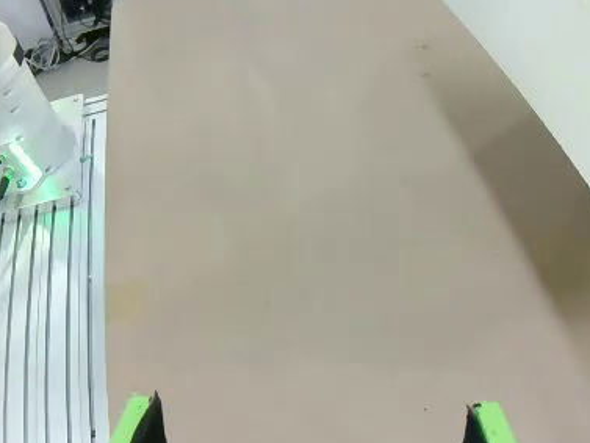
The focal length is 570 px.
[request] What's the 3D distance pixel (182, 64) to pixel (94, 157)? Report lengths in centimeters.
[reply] 23.0 cm
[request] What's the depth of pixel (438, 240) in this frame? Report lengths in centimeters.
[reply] 53.9 cm
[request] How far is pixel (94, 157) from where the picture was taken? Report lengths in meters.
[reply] 0.852 m
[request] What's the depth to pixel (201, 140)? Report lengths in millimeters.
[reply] 650 mm
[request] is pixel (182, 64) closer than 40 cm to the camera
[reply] no
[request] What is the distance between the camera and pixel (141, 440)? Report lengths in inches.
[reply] 4.2 in
